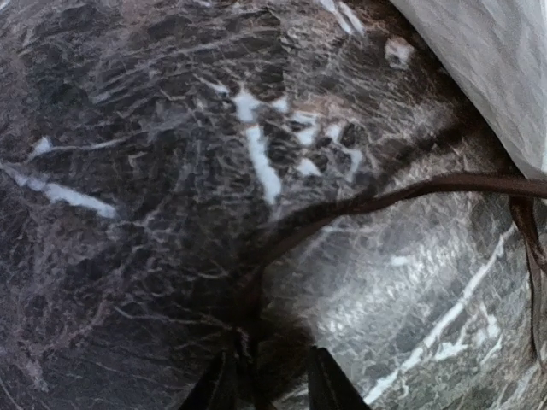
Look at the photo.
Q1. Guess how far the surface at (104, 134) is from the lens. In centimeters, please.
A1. Maybe 8.9 centimeters.

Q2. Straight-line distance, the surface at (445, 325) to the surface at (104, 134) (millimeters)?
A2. My estimate is 154 millimeters.

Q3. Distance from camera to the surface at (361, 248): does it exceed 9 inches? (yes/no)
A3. No.

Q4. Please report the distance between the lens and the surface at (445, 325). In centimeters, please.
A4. 10.3 centimeters from the camera.

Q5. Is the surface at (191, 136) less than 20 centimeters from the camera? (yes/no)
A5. Yes.

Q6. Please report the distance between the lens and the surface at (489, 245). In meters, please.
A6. Looks like 0.104 meters.

